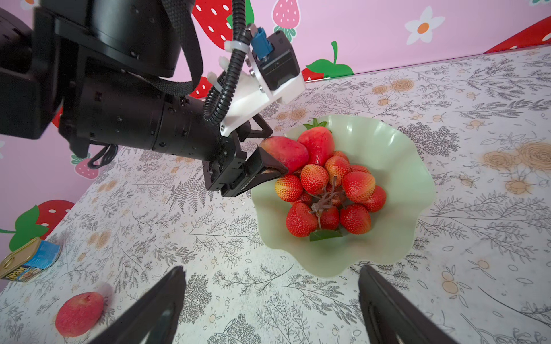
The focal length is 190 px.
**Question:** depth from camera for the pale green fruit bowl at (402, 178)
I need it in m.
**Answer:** About 0.251 metres.

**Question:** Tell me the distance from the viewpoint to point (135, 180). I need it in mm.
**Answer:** It's 539 millimetres away.

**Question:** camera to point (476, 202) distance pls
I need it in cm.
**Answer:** That's 23.9 centimetres.

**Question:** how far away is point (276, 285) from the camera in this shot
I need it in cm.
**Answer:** That's 26.6 centimetres.

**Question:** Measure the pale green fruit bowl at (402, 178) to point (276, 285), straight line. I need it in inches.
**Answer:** Straight line: 8.5 inches.

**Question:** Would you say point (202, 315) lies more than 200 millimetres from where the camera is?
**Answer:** Yes

